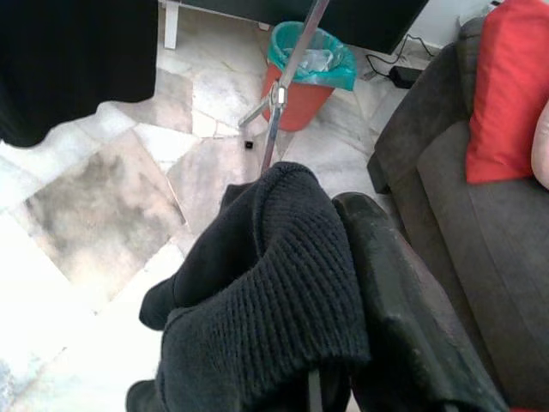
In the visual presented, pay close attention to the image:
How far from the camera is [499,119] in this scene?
0.738m

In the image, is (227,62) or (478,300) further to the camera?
(227,62)

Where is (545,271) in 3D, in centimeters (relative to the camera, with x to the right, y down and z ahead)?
(52.8, 13.8, 67.6)

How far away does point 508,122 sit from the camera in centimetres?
73.1

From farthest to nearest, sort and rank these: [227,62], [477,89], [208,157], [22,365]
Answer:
1. [227,62]
2. [208,157]
3. [477,89]
4. [22,365]

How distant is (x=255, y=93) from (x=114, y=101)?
1.495ft

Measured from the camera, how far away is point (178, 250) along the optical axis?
838mm

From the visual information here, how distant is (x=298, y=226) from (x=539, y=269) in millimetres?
819

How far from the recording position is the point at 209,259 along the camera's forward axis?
3.92 inches

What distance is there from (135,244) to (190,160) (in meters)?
0.284

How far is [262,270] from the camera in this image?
0.206 feet

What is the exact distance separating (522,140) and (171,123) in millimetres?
883

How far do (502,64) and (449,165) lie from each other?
24.6 centimetres

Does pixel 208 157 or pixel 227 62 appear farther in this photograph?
pixel 227 62

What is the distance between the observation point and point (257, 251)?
0.245 feet

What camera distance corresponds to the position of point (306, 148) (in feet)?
3.818

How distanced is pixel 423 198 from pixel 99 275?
84.6 cm

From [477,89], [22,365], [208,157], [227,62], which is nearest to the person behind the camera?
[22,365]

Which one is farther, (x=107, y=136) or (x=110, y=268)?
(x=107, y=136)

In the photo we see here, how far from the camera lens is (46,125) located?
0.794 m

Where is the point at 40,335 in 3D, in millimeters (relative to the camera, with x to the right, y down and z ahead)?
(-455, 259, 668)

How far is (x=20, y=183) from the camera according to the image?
794 millimetres

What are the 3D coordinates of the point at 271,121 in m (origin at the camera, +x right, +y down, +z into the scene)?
(-0.009, -0.184, 0.797)
